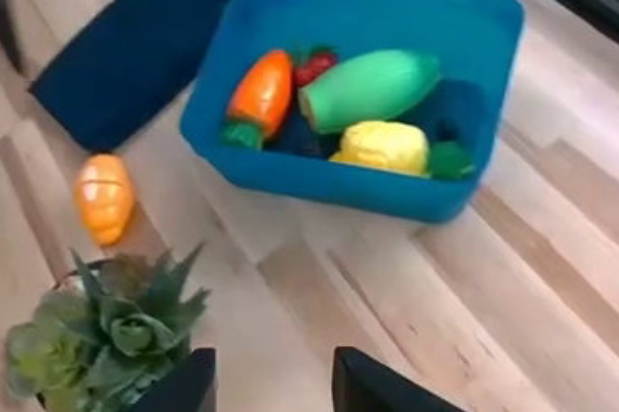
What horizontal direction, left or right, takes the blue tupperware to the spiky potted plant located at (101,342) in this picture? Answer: left
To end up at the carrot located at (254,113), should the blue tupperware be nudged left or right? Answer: left
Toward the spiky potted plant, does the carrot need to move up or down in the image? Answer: down
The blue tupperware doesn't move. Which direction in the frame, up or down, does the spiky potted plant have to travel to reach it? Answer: up
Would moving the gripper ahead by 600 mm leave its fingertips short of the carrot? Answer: no
